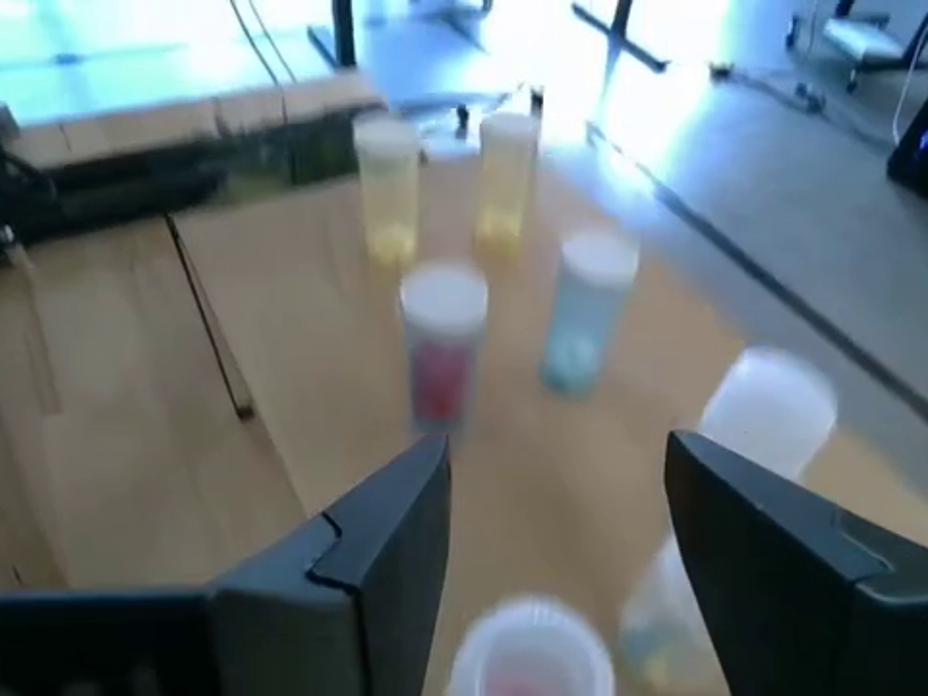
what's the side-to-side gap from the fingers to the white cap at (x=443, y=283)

3.1 cm to the left

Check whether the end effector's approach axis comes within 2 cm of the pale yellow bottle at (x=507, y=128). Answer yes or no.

no

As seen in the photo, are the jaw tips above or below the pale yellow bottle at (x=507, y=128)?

below

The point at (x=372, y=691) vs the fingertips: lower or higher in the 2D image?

lower

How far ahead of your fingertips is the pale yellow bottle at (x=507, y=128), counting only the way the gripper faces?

approx. 17.5 cm

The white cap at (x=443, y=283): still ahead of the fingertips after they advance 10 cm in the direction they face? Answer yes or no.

no

